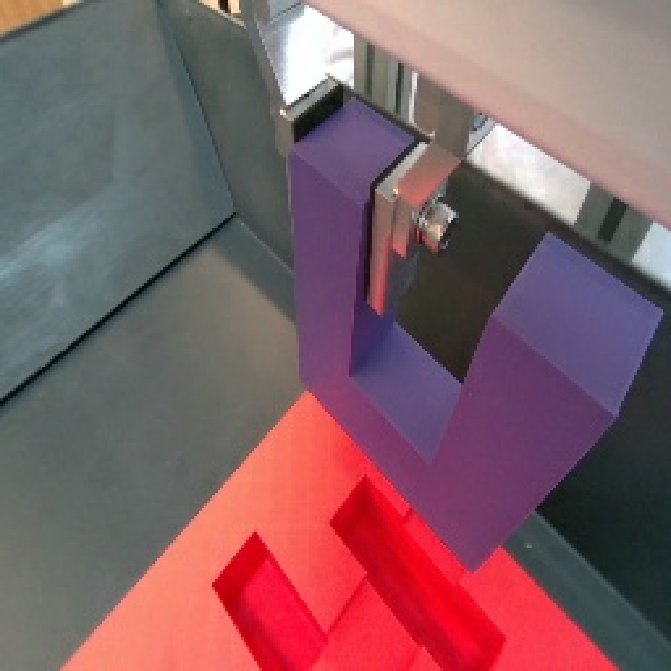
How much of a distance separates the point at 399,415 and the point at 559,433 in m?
0.067

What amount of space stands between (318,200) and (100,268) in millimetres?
352

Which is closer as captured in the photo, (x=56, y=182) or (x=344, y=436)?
(x=344, y=436)

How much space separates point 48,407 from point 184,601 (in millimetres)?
219

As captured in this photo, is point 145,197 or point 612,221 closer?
point 612,221

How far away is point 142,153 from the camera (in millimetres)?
425

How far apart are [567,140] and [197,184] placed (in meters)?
0.436

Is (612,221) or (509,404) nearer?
(509,404)

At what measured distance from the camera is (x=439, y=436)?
155mm

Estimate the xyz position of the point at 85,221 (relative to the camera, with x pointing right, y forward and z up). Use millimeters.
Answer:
(-238, 397, 83)

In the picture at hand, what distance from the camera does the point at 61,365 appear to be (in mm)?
382

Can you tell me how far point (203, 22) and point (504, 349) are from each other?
418mm

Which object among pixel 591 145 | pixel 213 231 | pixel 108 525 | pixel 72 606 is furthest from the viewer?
pixel 213 231

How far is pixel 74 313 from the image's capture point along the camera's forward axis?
38.9cm

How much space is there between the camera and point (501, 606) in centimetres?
22.7

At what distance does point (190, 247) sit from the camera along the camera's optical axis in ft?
1.453

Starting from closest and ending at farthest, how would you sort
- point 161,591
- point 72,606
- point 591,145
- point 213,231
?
1. point 591,145
2. point 161,591
3. point 72,606
4. point 213,231

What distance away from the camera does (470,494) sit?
140 millimetres

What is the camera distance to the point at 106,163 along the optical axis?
0.408 meters

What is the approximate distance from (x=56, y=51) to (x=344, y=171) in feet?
1.369

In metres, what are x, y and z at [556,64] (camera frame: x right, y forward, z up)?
(0.035, 0.062, 0.031)

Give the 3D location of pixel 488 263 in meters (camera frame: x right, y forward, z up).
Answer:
(0.109, 0.276, 0.036)

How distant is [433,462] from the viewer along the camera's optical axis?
5.80 inches
